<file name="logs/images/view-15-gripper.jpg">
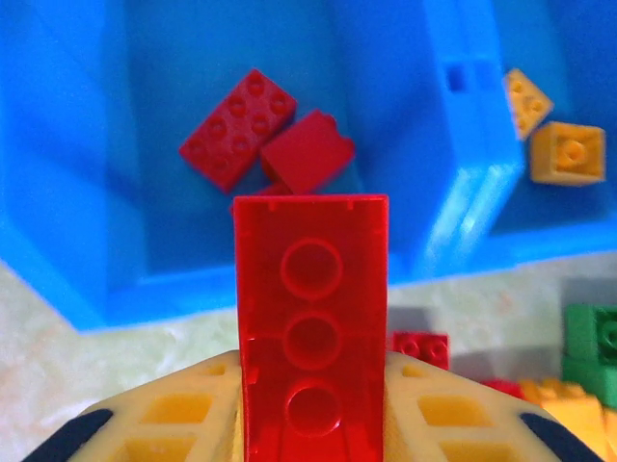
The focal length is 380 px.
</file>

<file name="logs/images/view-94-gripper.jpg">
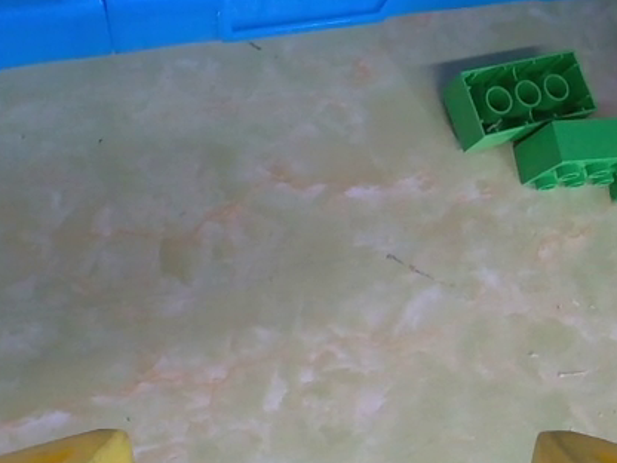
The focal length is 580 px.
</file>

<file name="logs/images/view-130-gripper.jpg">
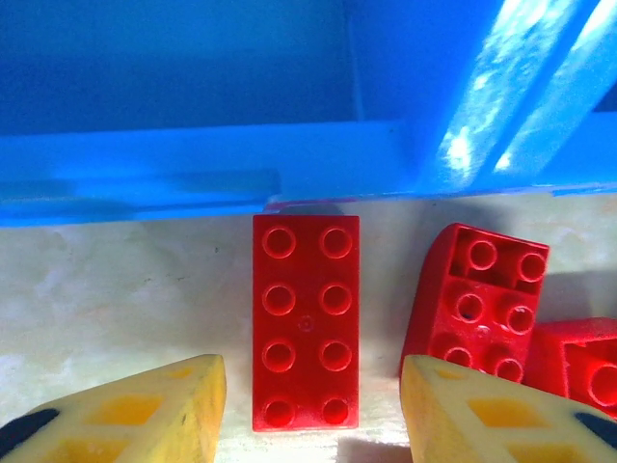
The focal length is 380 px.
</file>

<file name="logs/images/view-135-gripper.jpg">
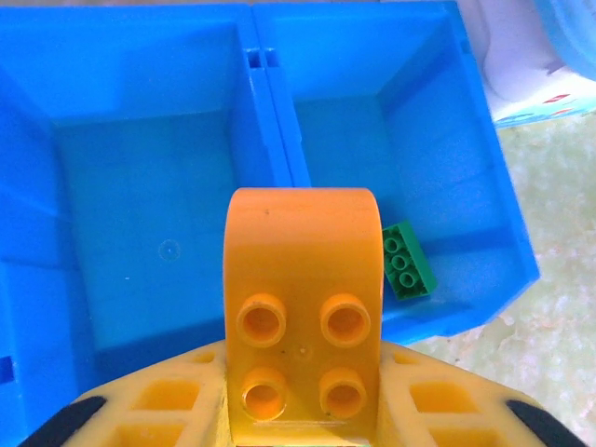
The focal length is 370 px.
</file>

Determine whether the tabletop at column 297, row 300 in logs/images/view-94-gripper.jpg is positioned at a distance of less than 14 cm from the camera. No
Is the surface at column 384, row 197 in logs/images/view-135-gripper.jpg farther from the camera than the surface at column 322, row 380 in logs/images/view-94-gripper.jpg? Yes
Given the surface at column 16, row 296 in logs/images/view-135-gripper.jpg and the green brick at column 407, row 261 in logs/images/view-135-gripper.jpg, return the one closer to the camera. The surface at column 16, row 296 in logs/images/view-135-gripper.jpg
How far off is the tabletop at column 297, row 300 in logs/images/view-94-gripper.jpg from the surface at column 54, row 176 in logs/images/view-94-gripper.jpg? 10.7 cm
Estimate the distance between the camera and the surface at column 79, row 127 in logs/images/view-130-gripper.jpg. 12.1 cm
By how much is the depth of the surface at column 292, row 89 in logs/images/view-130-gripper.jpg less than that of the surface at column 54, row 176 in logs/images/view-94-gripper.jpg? 10.2 cm
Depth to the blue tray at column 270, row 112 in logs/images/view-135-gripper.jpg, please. 20.9 cm
